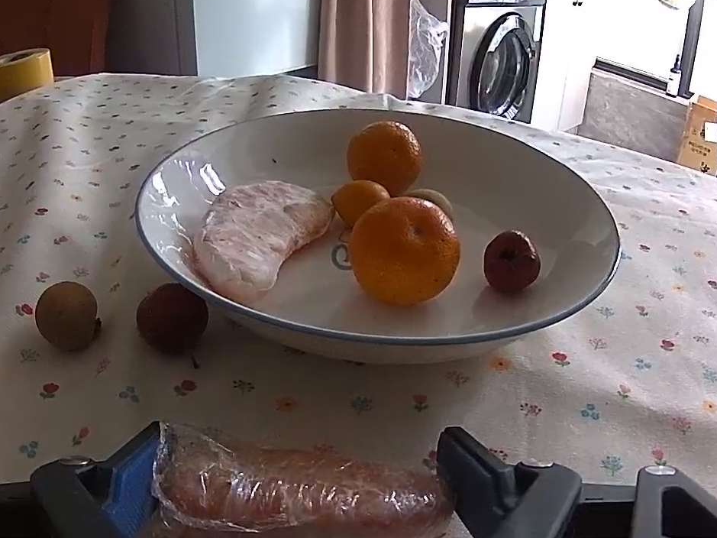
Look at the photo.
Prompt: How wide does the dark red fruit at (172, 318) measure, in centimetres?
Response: 2.5 centimetres.

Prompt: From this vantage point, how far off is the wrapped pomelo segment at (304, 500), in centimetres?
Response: 11.2 centimetres.

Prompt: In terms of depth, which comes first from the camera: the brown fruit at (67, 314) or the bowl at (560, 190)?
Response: The brown fruit.

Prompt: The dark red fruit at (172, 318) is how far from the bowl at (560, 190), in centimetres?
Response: 18.7 centimetres.

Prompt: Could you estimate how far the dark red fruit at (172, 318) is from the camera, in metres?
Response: 0.198 metres.

